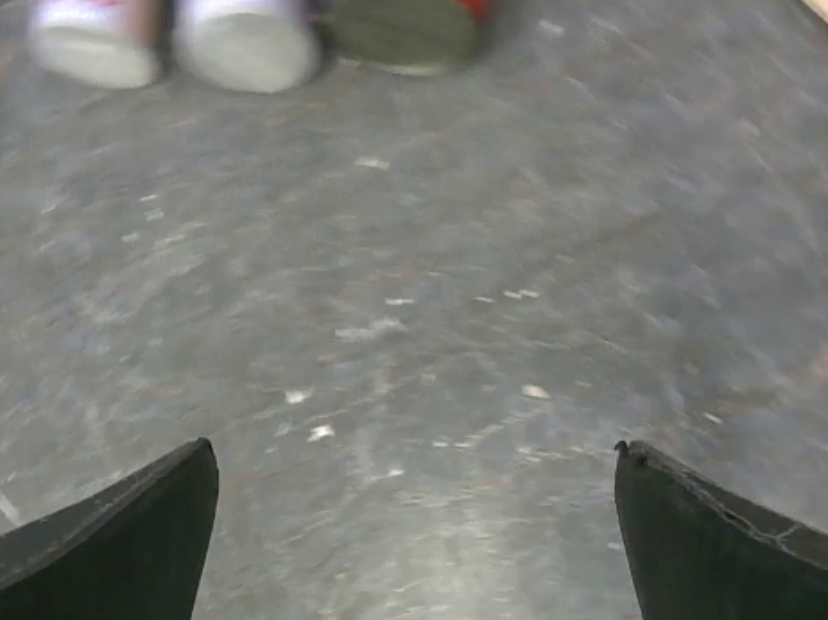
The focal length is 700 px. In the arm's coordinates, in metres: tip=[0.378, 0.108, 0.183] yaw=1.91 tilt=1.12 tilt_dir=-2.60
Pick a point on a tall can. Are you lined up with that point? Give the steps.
Tall can: pixel (244, 33)
Going straight down, the gripper lands at: (566, 492)
Offset right in the picture ~ -0.137 m
Offset up in the picture ~ 0.225 m
Picture right, in the arm's axes = (cos(yaw), sin(yaw)) = (cos(1.91), sin(1.91)) = (-0.333, 0.943)
Picture up, in the arm's axes = (-sin(yaw), cos(yaw)) = (-0.943, -0.333)
Move = offset right * picture right + offset up * picture up = -0.137 * (-0.333, 0.943) + 0.225 * (-0.943, -0.333) = (-0.167, -0.204) m
New position = tip + move = (0.378, 0.108) + (-0.167, -0.204) = (0.211, -0.096) m
Length of the move = sqrt((-0.167)**2 + (-0.204)**2) = 0.264 m
Lined up (within 0.02 m)? 0.264 >= 0.02, so no
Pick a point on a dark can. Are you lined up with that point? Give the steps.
Dark can: pixel (404, 11)
Going straight down, the gripper lands at: (566, 492)
Offset right in the picture ~ -0.049 m
Offset up in the picture ~ 0.209 m
Picture right, in the arm's axes = (cos(yaw), sin(yaw)) = (cos(1.91), sin(1.91)) = (-0.333, 0.943)
Picture up, in the arm's axes = (-sin(yaw), cos(yaw)) = (-0.943, -0.333)
Move = offset right * picture right + offset up * picture up = -0.049 * (-0.333, 0.943) + 0.209 * (-0.943, -0.333) = (-0.181, -0.116) m
New position = tip + move = (0.378, 0.108) + (-0.181, -0.116) = (0.197, -0.008) m
Length of the move = sqrt((-0.181)**2 + (-0.116)**2) = 0.215 m
Lined up (within 0.02 m)? 0.215 >= 0.02, so no
